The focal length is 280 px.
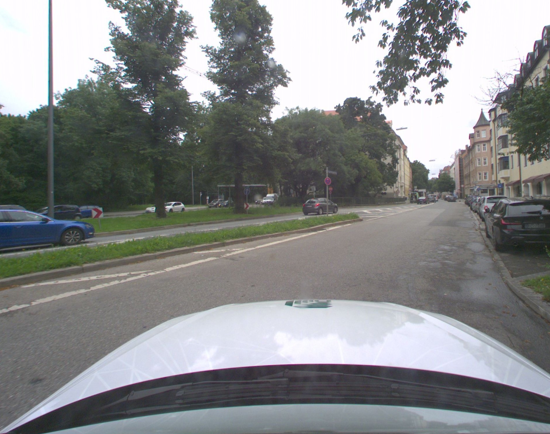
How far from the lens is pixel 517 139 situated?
33.4 ft

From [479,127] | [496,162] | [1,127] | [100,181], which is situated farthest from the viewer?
[479,127]

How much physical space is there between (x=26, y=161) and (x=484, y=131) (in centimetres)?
8586

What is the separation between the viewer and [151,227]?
17091mm

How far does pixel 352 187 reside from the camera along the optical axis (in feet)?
160

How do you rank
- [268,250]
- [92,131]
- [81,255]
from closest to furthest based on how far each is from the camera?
[81,255] → [268,250] → [92,131]

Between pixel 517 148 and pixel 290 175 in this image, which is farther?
pixel 290 175

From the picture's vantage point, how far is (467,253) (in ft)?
23.1

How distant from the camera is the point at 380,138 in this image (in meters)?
52.6

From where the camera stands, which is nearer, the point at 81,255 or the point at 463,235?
the point at 81,255

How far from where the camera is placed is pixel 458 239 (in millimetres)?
9231

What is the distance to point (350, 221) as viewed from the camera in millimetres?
15548

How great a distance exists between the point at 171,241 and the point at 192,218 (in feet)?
47.7

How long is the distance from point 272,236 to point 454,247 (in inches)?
237

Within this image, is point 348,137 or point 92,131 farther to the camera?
point 348,137

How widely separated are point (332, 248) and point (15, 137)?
165 ft

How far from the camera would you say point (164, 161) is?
2226cm

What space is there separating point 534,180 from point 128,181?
49.6 metres

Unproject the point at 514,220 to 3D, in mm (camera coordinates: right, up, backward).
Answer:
(5986, -101, -6486)

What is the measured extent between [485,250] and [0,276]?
35.1 ft

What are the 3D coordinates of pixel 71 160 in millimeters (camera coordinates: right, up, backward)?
(-30671, 8654, -45902)

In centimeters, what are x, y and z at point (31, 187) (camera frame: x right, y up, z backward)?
(-3105, 398, -3978)

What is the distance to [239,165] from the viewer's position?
26.1 metres
